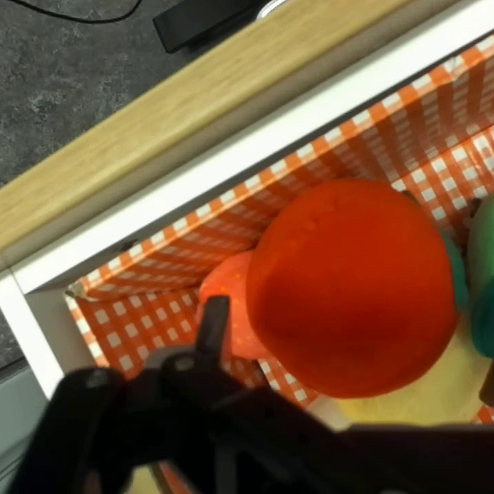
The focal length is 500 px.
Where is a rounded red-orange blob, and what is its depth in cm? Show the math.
Position in the image: (351, 309)
Endpoints: (282, 210), (427, 369)
Size in the image = sqrt((427 - 282)^2 + (369 - 210)^2) = 215 px
Real size ≈ 7.7 cm
Depth = focal length * real size / size in the image = 500 * 7.7 / 215 = 17.9 cm
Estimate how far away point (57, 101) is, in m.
1.13
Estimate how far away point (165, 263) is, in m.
0.20
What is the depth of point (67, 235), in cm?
19.2
